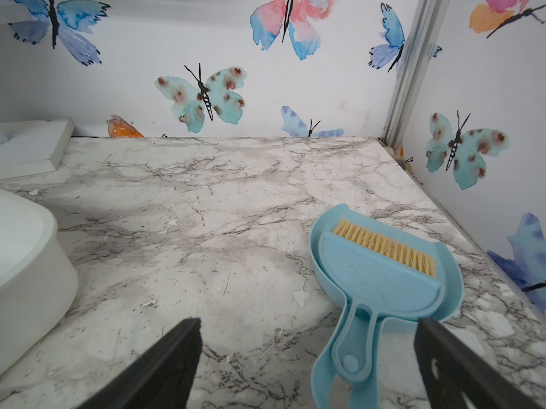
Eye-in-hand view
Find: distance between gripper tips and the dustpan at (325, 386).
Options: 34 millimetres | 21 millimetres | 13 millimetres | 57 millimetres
57 millimetres
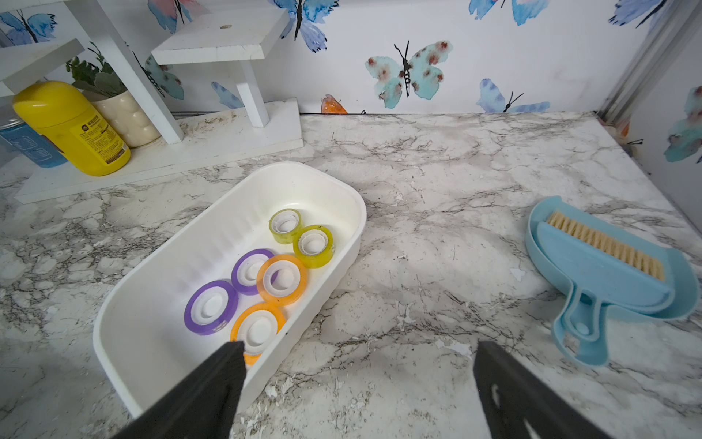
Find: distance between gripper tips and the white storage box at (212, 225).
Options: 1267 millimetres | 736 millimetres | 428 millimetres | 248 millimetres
248 millimetres
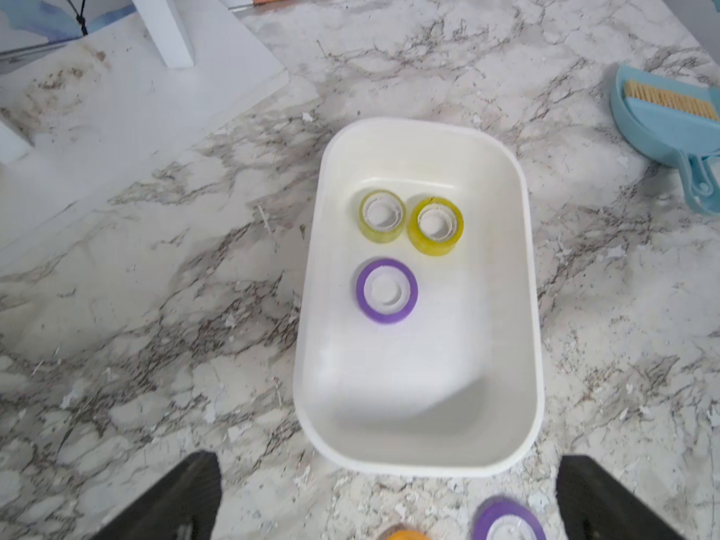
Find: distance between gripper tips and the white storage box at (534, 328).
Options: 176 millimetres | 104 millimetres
176 millimetres
